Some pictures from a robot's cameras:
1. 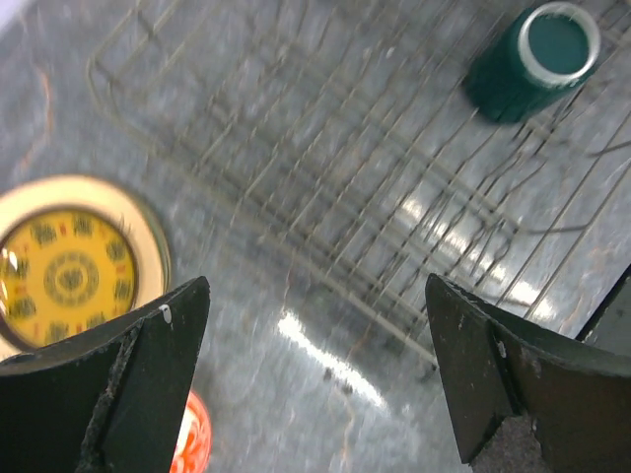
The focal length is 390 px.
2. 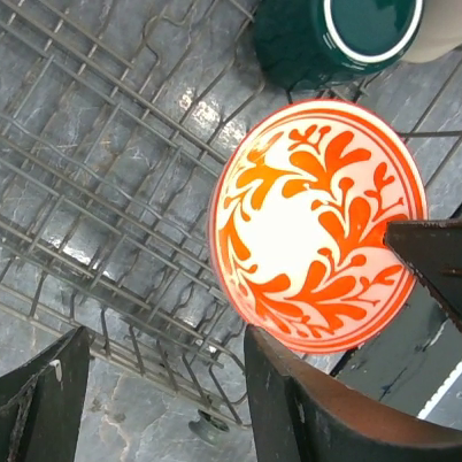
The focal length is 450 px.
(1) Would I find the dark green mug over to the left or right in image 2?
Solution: right
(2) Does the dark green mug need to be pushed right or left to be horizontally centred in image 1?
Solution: left
